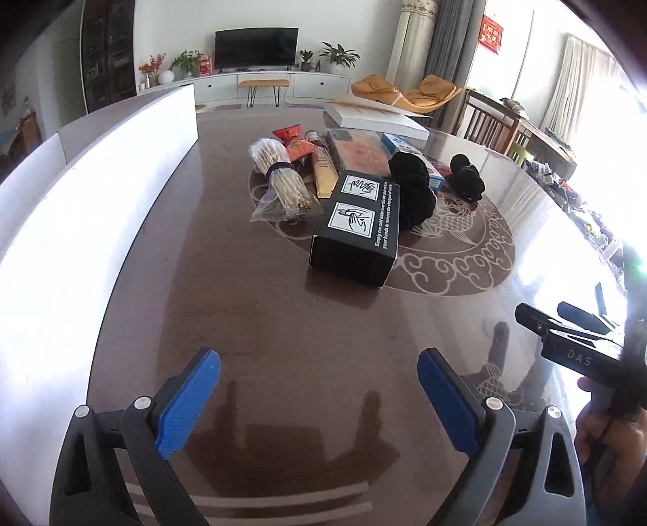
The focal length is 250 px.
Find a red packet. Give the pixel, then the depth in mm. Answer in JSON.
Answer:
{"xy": [293, 140], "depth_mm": 276}

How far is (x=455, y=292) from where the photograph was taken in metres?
0.19

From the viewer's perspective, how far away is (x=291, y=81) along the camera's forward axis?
6.709 feet

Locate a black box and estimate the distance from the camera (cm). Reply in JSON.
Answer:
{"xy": [356, 231], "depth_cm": 17.0}

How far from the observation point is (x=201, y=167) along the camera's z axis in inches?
10.66

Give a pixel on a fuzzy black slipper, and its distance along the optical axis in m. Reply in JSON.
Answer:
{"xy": [413, 190], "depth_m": 0.219}

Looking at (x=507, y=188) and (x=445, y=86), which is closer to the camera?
(x=507, y=188)

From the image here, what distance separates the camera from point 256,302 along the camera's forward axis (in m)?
0.17

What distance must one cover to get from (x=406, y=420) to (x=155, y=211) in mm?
284

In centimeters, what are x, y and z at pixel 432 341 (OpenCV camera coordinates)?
(8.4, 4.4, 16.2)

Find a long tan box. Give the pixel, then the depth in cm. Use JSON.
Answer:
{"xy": [324, 174], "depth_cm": 26.3}

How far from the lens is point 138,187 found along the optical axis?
18.1cm

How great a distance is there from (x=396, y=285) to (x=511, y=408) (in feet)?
0.47

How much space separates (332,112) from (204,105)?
2.57 m

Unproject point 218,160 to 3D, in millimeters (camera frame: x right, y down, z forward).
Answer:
(-130, -159, 285)

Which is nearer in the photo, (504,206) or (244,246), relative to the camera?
(244,246)

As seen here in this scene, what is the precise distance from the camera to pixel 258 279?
17.8cm

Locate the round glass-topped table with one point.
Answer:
[251, 324]

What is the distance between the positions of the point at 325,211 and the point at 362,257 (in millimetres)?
45

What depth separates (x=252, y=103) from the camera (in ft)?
7.08

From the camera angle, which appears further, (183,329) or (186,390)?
(183,329)

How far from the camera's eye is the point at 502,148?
149.6 centimetres
